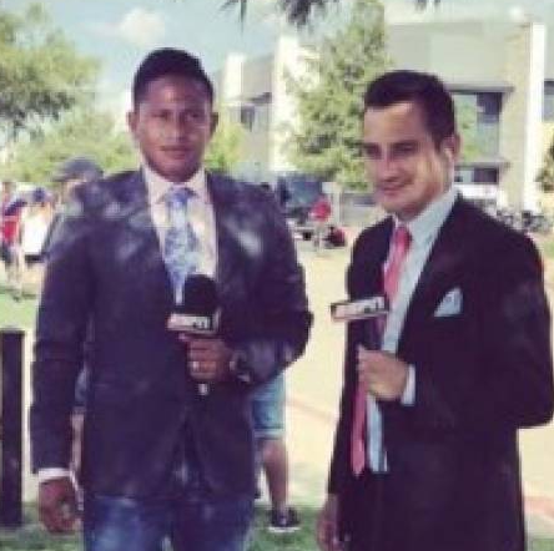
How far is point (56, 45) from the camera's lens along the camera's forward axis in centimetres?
2907

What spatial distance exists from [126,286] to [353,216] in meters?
55.6

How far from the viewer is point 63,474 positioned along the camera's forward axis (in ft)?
10.4

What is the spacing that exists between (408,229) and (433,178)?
14 cm

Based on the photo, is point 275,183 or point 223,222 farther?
point 275,183

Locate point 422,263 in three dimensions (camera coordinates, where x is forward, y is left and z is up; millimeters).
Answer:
(2981, -358, 27)

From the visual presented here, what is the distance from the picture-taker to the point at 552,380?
111 inches

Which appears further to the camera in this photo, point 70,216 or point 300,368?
point 300,368

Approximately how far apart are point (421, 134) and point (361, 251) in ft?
1.55

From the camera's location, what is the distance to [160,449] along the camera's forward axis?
312 cm

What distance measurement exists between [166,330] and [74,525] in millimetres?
607

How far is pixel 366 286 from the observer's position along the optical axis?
10.8 ft

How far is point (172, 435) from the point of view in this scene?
10.3 ft

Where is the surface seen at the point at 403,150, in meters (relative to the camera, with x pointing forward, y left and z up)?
(3.07, -0.32, 0.31)

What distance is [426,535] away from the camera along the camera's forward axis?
9.31 feet

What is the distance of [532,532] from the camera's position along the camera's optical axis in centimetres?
703

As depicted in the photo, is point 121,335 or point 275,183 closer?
point 121,335

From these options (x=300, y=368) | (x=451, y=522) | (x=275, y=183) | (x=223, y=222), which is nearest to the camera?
(x=451, y=522)

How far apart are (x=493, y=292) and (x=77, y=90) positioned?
27.7 m

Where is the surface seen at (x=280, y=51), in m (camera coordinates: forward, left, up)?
(76.32, -0.13, 14.02)

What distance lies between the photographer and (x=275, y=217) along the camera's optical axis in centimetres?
346

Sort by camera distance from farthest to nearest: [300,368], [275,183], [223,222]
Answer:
[275,183]
[300,368]
[223,222]

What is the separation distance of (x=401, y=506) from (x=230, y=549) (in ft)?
1.85
